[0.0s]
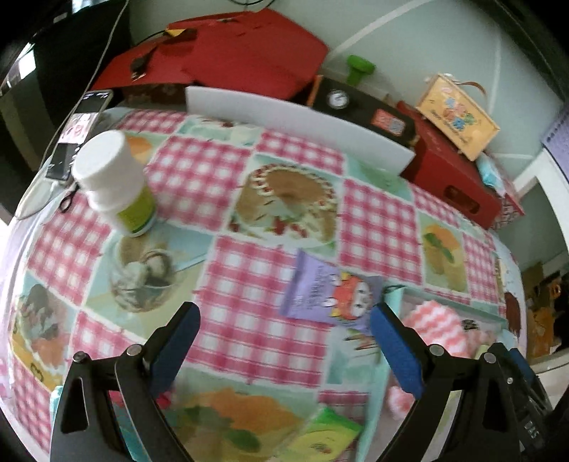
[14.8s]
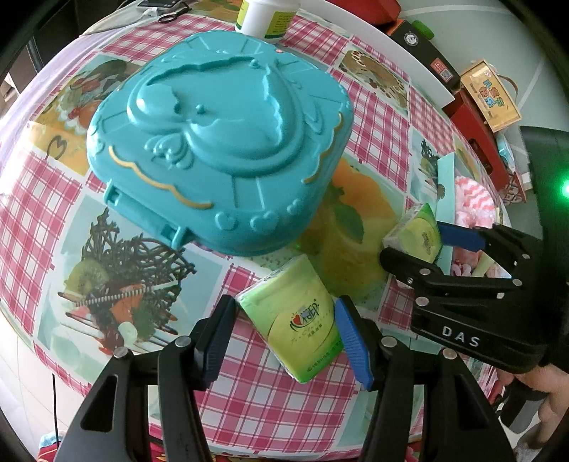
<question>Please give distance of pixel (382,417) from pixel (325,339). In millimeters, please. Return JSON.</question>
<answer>{"answer_mm": 73}</answer>
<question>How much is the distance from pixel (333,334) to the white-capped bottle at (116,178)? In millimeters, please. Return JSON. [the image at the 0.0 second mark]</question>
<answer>{"answer_mm": 223}</answer>
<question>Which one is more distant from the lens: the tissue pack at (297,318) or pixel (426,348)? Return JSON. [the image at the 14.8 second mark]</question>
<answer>{"answer": "pixel (426,348)"}</answer>
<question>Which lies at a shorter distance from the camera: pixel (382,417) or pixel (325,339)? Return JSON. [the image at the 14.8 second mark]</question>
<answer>{"answer": "pixel (382,417)"}</answer>
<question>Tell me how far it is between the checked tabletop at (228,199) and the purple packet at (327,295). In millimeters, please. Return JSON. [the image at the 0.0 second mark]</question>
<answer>{"answer_mm": 141}</answer>
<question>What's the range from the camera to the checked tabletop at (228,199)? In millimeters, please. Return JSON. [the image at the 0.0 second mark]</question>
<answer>{"answer_mm": 226}</answer>
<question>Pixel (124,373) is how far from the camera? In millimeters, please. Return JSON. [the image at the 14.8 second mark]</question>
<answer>{"answer_mm": 52}</answer>
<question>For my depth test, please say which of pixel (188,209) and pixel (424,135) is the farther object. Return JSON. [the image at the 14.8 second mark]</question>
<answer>{"answer": "pixel (424,135)"}</answer>
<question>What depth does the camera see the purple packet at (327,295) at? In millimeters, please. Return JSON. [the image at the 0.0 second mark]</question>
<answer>{"answer_mm": 186}</answer>
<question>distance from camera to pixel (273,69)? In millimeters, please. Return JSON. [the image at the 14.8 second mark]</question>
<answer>{"answer_mm": 55}</answer>
